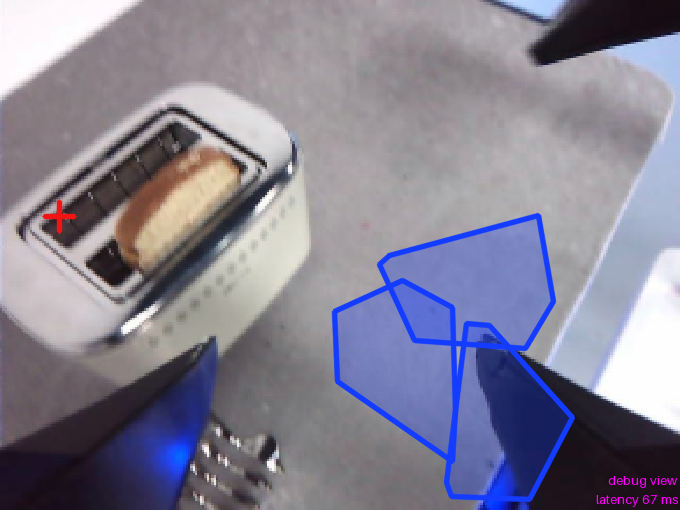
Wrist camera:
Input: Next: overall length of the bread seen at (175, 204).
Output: 0.101 meters
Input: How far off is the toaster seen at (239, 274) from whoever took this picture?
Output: 0.414 meters
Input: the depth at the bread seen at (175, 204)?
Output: 0.330 meters
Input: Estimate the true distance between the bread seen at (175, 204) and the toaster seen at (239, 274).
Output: 0.101 meters
